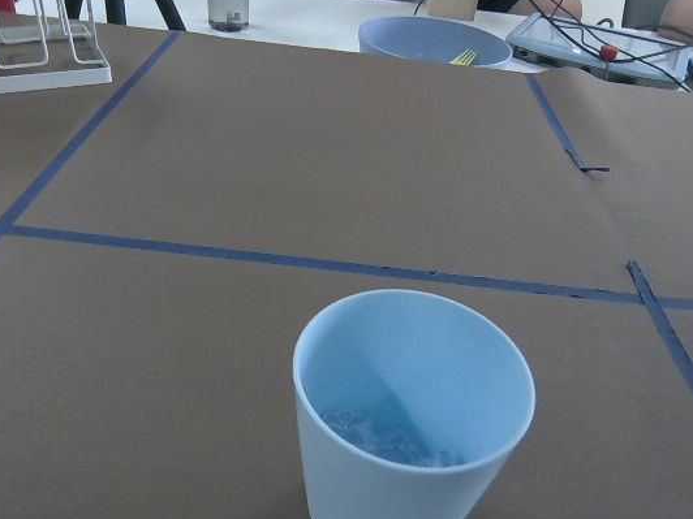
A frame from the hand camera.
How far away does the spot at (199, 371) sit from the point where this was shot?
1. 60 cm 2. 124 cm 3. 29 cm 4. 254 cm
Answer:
3. 29 cm
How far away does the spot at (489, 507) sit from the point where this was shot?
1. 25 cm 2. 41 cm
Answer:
1. 25 cm
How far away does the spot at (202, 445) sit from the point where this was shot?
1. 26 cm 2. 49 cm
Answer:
1. 26 cm
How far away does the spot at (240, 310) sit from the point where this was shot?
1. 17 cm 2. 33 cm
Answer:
2. 33 cm
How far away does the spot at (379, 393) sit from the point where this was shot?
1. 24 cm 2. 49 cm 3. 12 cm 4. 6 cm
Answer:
1. 24 cm
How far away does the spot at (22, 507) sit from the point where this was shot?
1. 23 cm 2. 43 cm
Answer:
1. 23 cm
